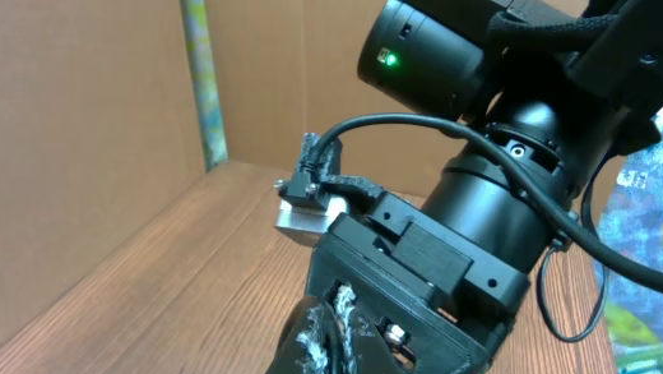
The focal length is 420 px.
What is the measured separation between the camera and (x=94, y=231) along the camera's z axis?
697 mm

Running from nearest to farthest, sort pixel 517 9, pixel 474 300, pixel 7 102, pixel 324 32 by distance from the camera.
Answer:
1. pixel 474 300
2. pixel 517 9
3. pixel 7 102
4. pixel 324 32

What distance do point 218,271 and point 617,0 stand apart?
0.662 meters

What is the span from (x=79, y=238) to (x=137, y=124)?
0.693 ft

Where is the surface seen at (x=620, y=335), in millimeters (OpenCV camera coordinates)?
(641, 328, 898)

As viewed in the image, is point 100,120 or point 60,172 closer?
point 60,172

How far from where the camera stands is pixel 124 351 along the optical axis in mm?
576

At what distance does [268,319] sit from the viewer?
617mm

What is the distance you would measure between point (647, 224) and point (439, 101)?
778mm

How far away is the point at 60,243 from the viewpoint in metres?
0.641

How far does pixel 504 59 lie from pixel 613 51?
0.163 feet

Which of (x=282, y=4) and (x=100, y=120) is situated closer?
(x=100, y=120)

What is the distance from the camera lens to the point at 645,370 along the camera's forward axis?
36.34 inches

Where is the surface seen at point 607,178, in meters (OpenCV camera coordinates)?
(0.495, -0.016, 0.722)

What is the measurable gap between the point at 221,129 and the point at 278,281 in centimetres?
44.6

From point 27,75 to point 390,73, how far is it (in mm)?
551

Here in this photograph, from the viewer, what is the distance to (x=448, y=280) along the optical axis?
14.1 centimetres

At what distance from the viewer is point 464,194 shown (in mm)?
174

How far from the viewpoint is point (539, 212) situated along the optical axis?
166mm

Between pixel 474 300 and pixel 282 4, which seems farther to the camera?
pixel 282 4

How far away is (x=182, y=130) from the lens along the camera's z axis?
33.63 inches

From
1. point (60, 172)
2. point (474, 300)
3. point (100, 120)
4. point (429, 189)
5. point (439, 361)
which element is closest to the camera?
point (439, 361)

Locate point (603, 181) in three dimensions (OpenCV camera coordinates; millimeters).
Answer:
(491, -9, 728)
